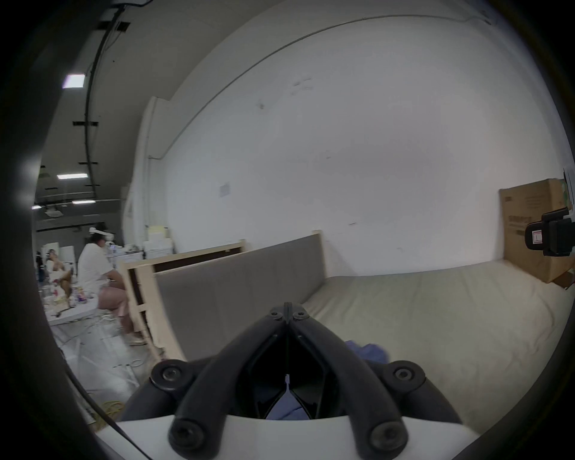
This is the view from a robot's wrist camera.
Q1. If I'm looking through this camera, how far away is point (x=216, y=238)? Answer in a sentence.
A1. The camera is 2.12 m from point (x=216, y=238).

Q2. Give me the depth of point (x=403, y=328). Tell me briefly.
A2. About 0.46 m.

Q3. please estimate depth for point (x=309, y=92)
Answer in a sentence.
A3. Its depth is about 1.24 m.

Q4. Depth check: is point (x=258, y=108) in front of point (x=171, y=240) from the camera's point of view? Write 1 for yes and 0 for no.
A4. 1

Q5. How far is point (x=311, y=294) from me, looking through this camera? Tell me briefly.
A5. Somewhere near 1.02 m.

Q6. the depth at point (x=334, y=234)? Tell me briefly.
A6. 1.29 m.

